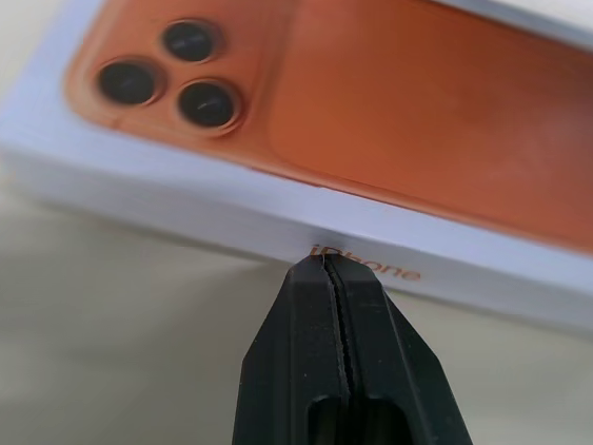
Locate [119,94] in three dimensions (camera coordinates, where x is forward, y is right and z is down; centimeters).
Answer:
(8.5, -3.7, -2.7)

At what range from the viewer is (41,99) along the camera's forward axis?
8.2 cm

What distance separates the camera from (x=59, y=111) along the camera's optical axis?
82 millimetres

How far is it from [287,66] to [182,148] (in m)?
0.032

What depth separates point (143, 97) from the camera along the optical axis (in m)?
0.086

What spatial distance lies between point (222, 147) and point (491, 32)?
0.277 ft

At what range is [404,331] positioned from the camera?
0.068 metres

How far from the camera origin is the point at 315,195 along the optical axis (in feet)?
0.278

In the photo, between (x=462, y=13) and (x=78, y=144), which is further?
(x=462, y=13)

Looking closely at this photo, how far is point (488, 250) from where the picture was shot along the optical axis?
8.8 centimetres

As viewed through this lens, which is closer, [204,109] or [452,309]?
[204,109]

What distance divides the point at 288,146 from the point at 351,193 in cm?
1.7

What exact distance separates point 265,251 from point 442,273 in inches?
1.64

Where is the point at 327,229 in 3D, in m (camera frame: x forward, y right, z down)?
(0.084, 0.006, 0.001)

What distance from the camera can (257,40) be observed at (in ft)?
0.319

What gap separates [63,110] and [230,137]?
34 millimetres

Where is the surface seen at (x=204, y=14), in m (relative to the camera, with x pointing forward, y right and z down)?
(0.097, -0.022, -0.049)

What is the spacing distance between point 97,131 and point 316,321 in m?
0.057

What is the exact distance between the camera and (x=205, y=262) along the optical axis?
0.369 ft

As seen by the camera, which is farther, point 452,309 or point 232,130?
point 452,309

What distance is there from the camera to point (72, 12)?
0.091 meters
